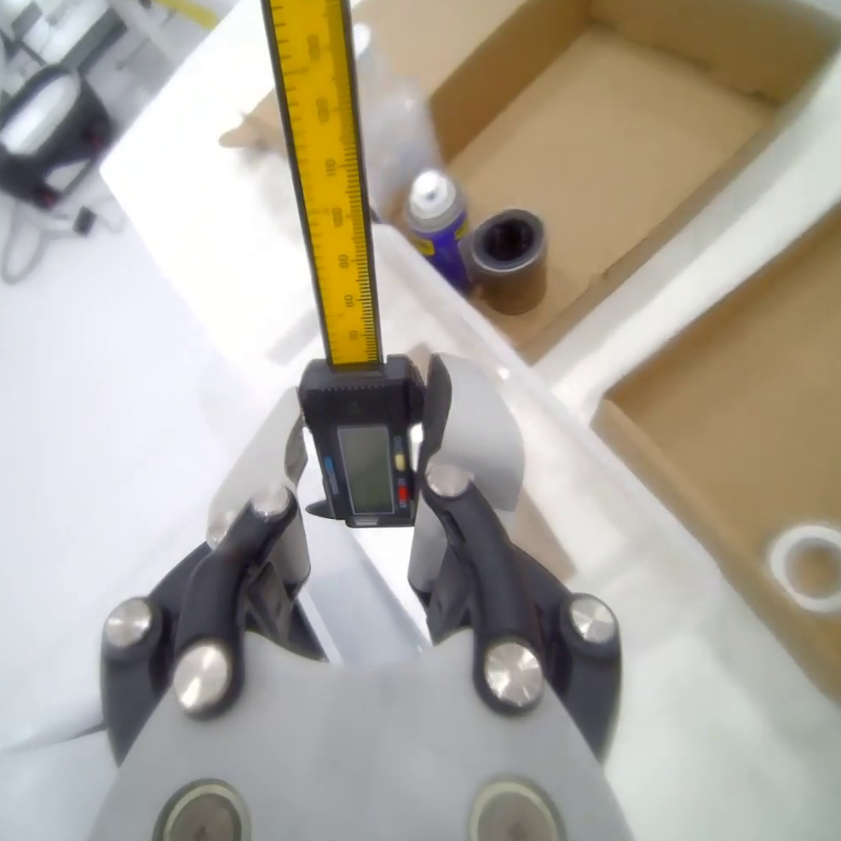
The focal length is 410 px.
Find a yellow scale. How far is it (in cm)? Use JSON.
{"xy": [305, 1], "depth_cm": 6.9}
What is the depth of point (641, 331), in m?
0.30
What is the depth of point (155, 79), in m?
2.21
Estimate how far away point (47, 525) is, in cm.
159.5
